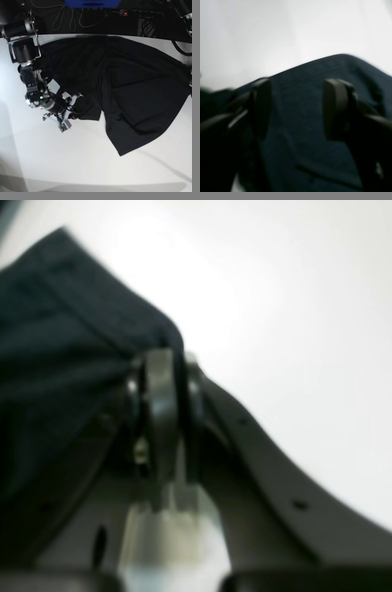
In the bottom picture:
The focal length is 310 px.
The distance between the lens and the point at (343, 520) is 5.6 centimetres.
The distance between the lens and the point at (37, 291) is 12.5 centimetres.
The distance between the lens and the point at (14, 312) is 12.4 centimetres.
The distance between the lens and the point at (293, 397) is 12.6 centimetres.
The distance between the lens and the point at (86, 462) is 6.9 centimetres.
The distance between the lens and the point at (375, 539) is 5.2 centimetres.
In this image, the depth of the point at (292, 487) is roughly 6.3 centimetres.
